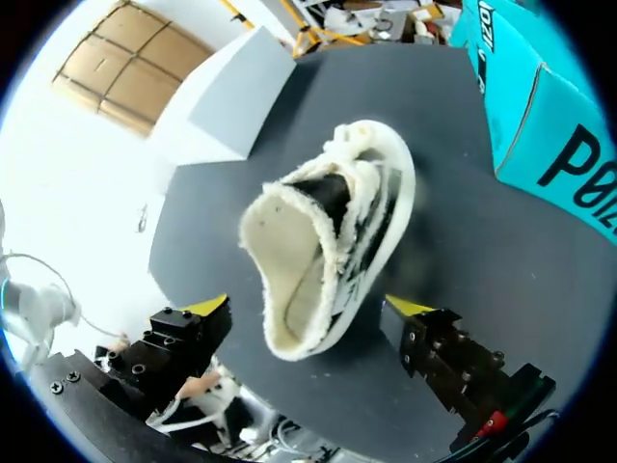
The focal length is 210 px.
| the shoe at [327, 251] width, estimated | 12.6 cm. |
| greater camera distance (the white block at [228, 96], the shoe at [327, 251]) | The white block. |
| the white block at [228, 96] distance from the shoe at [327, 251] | 32.5 cm. |
